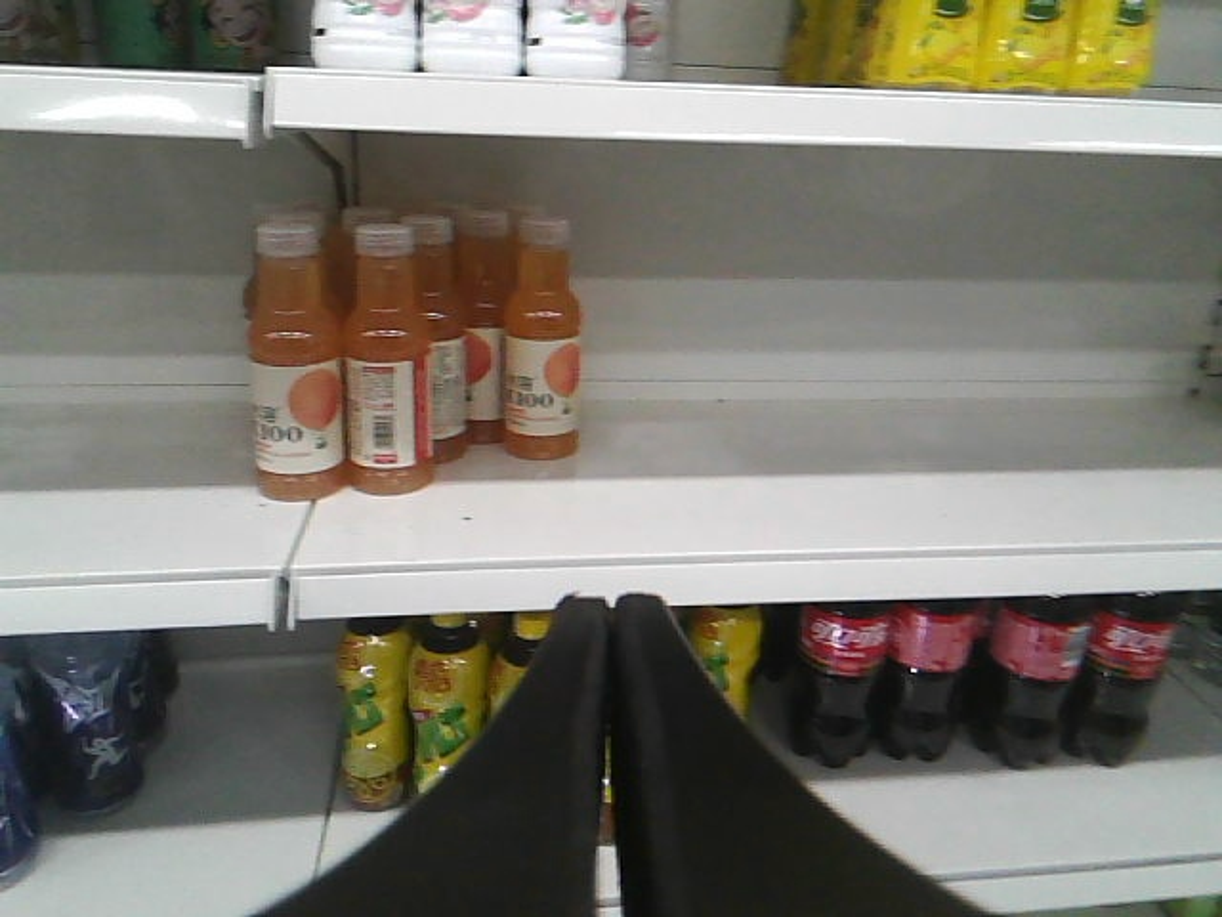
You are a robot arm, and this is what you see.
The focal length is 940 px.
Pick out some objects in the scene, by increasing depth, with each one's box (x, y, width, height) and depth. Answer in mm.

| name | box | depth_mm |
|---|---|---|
| yellow package | [867, 0, 116, 90] | 622 |
| yellow package | [978, 0, 99, 92] | 628 |
| yellow package | [1065, 0, 96, 94] | 636 |
| orange juice bottle | [248, 222, 98, 279] | 661 |
| orange juice bottle | [344, 224, 89, 271] | 675 |
| orange juice bottle | [323, 206, 70, 115] | 696 |
| orange juice bottle | [403, 214, 65, 250] | 723 |
| yellow bottle | [409, 615, 80, 178] | 744 |
| orange juice bottle | [504, 216, 76, 244] | 756 |
| yellow bottle | [336, 619, 76, 191] | 761 |
| orange juice bottle | [458, 210, 56, 233] | 783 |
| yellow bottle | [687, 606, 75, 110] | 826 |
| dark cola bottle | [789, 604, 99, 164] | 843 |
| dark cola bottle | [1064, 594, 120, 172] | 847 |
| dark cola bottle | [972, 596, 126, 172] | 848 |
| dark cola bottle | [873, 600, 107, 160] | 852 |

